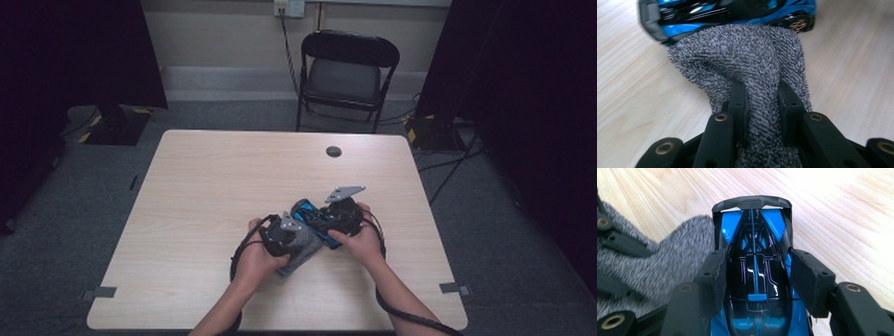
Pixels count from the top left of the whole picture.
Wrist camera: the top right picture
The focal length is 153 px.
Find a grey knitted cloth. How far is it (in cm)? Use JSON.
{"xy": [744, 59], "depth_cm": 8.2}
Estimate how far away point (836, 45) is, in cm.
14.3
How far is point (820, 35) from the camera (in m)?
0.147
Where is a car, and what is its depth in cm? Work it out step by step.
Position in the image: (730, 12)
Edge pixels: (640, 23), (814, 23)
Size in pixels = 814 − 640 = 174 px
Physical size ≈ 14.2 cm
Distance from the camera = focal length × physical size ÷ size in pixels = 153 × 14.2 ÷ 174 = 12.5 cm
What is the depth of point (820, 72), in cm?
13.2
